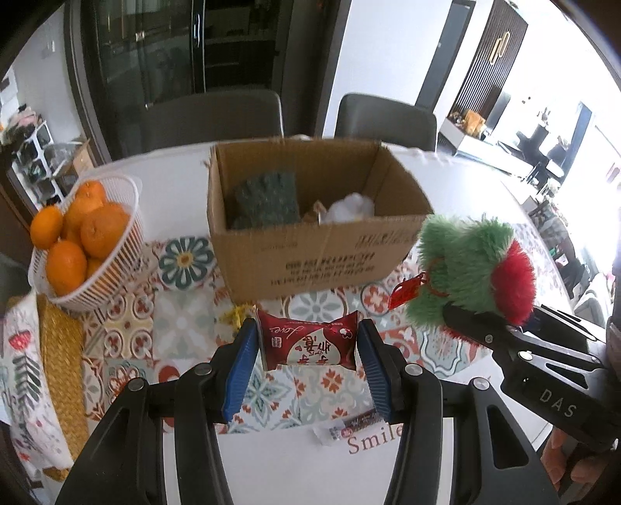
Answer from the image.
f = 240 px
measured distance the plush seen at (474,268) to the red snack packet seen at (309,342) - 4 inches.
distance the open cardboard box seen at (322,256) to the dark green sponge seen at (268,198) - 5 inches.
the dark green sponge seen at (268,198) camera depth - 12 inches.
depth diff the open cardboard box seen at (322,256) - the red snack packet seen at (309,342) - 5 inches.
